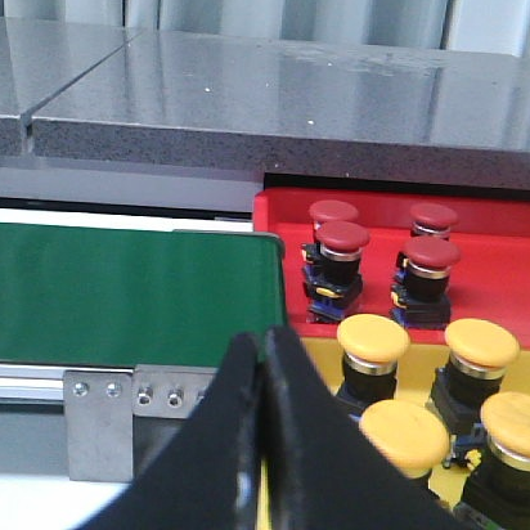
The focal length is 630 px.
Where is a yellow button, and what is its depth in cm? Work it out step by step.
Location: (372, 337)
Opposite edges: (340, 325), (404, 351)
Size in pixels = √((404 − 340)² + (351 − 325)²) = 69 px
True size ≈ 3.6 cm
Depth = focal length × true size / size in pixels = 630 × 3.6 / 69 = 32.9 cm
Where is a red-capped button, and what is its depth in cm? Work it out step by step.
Location: (429, 252)
Opposite edges: (405, 244), (457, 261)
Size in pixels = √((457 − 405)² + (261 − 244)²) = 55 px
True size ≈ 3.5 cm
Depth = focal length × true size / size in pixels = 630 × 3.5 / 55 = 40.1 cm
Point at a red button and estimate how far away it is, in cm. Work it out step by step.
Location: (432, 215)
Opposite edges: (412, 215), (457, 215)
Size in pixels = 457 − 412 = 45 px
True size ≈ 3.4 cm
Depth = focal length × true size / size in pixels = 630 × 3.4 / 45 = 47.6 cm
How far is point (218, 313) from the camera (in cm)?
35.3
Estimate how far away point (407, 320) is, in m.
0.433
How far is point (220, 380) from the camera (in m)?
0.093
